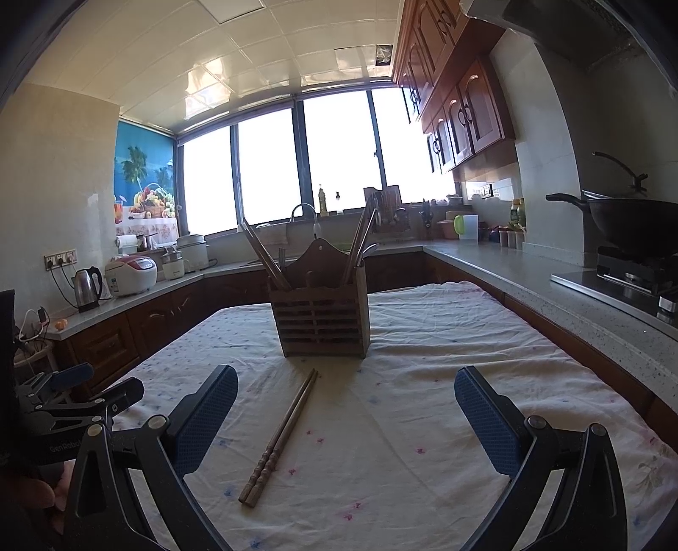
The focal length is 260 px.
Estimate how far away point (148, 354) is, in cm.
101.6
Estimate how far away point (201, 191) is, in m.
2.172
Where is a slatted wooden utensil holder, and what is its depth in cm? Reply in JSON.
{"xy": [321, 318], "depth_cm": 39.2}
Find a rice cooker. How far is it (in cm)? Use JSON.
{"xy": [130, 274], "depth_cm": 103.6}
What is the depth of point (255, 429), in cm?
24.6
